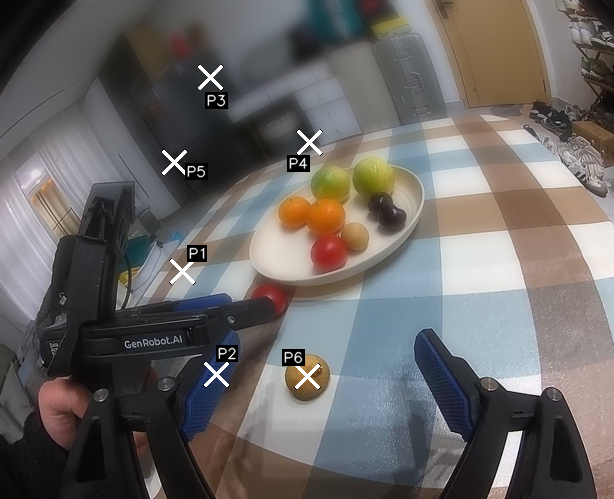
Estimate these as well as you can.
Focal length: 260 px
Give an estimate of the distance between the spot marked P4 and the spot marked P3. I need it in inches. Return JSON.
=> {"result_in": 50.0}
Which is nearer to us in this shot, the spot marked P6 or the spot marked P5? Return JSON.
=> {"result": "spot marked P6"}
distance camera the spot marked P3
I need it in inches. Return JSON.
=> {"result_in": 78.1}
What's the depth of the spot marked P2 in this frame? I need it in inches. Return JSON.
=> {"result_in": 3.4}
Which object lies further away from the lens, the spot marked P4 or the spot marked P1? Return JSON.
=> {"result": "spot marked P4"}
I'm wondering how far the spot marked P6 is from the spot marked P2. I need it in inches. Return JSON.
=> {"result_in": 3.1}
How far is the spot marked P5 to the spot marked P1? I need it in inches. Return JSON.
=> {"result_in": 118.3}
